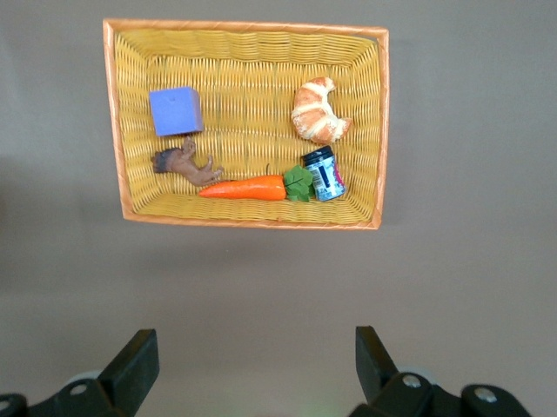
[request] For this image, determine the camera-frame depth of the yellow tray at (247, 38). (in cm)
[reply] 47.0
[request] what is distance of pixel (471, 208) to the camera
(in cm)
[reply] 55.9
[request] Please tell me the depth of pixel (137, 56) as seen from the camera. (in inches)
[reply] 19.4
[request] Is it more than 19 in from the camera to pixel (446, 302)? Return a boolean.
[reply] True
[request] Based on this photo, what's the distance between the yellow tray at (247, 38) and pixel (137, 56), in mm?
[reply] 168
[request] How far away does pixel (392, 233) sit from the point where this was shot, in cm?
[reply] 56.9
